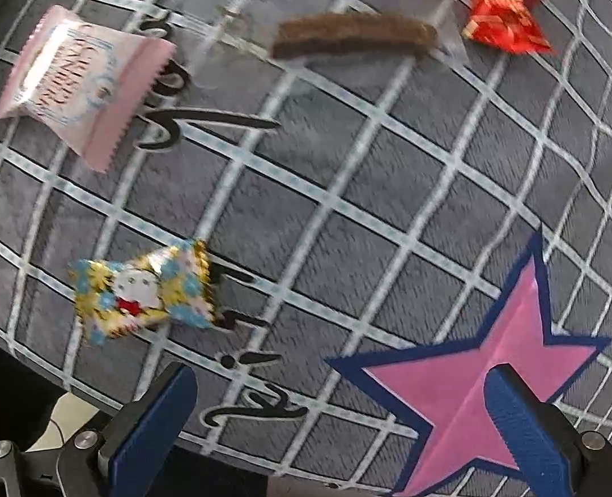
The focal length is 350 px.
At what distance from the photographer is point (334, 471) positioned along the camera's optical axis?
6.78 inches

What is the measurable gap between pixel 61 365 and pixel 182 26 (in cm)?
16.4

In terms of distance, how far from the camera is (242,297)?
144 millimetres

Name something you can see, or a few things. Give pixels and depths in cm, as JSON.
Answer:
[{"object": "pink Crispy Cranberry packet", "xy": [78, 83], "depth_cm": 11.4}]

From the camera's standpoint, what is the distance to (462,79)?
140mm

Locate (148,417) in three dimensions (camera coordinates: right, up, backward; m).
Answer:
(-0.039, -0.040, -0.070)

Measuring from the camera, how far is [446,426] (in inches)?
7.07

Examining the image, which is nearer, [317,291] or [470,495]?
[317,291]

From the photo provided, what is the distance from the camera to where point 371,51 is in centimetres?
13.2

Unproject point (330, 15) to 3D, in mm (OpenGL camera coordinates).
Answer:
(8, 100, -126)

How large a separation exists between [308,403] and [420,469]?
0.334 ft

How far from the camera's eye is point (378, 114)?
0.452ft

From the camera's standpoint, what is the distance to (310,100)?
5.22 inches

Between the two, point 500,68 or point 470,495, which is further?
point 470,495

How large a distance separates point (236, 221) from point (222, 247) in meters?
0.012

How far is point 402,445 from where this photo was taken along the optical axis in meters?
0.177

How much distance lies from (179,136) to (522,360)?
8.90 inches

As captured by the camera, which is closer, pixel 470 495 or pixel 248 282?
pixel 248 282
